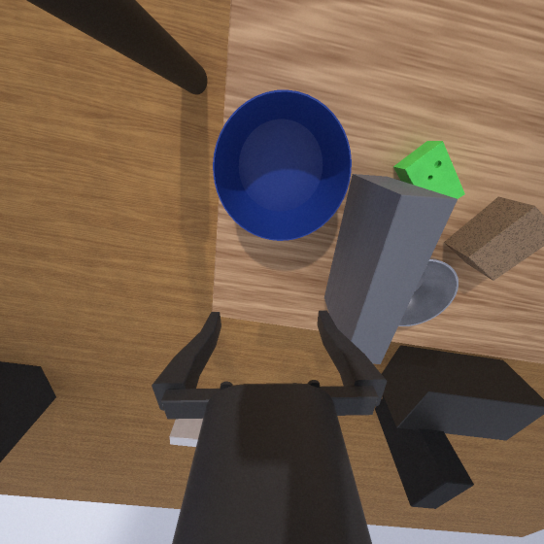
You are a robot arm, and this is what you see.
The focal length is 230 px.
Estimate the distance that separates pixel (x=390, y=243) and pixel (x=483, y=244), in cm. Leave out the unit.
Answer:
19.9
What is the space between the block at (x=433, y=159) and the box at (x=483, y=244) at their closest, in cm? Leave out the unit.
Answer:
6.5
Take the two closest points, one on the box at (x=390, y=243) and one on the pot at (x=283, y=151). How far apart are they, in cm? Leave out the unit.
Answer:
2.5
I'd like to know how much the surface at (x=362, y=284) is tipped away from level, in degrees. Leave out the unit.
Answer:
90
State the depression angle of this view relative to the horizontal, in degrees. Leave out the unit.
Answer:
60
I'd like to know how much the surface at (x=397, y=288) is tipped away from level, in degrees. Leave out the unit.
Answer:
0
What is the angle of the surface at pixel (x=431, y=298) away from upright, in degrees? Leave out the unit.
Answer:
24
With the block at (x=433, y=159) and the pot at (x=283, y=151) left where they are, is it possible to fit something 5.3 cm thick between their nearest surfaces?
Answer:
Yes.
